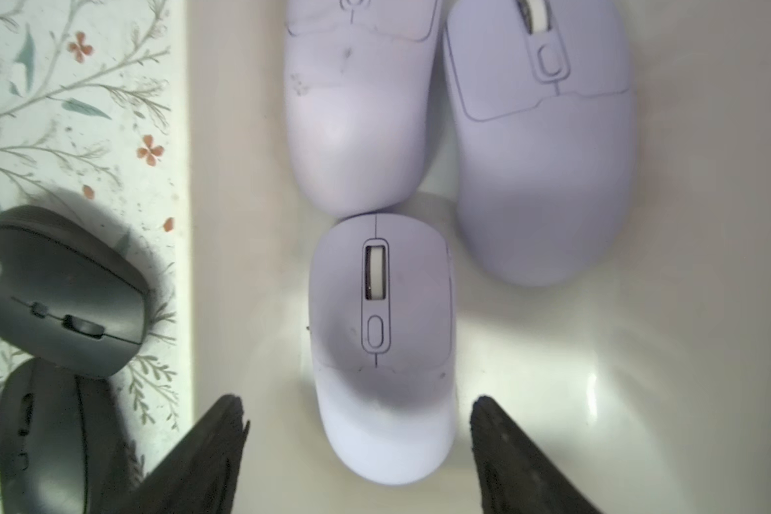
Q: Suppose the image is mirrored so that its top and bottom trade places. Is the black mouse at pixel (x=56, y=293) then on the left or right side?
A: left
Q: Horizontally speaking, is the lilac mouse at pixel (x=382, y=303) between the black mouse at pixel (x=56, y=293) and the right edge of the image?
A: yes
Q: After a vertical flip of this frame, where would the white tray at pixel (x=629, y=375) appear: right or left?
A: right
